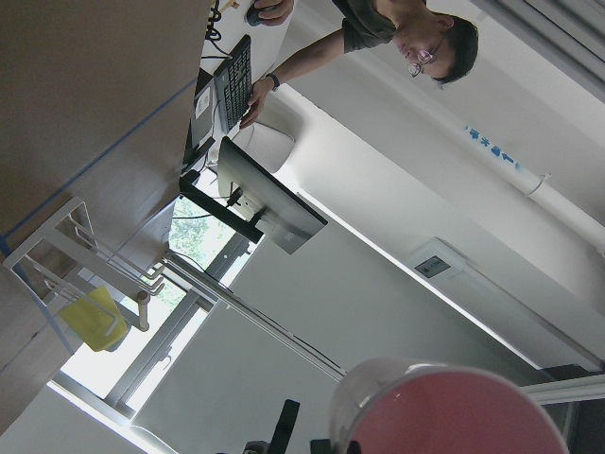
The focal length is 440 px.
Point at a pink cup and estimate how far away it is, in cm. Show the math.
Location: (395, 406)
Endpoints: (331, 405), (537, 405)
Span in pixels = 537 - 331 = 206 px
Physical span: about 9.2 cm
Distance = focal length * physical span / span in pixels = 440 * 9.2 / 206 = 19.7 cm
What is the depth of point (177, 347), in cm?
261.1
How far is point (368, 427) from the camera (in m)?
0.218
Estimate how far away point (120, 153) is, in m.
0.678
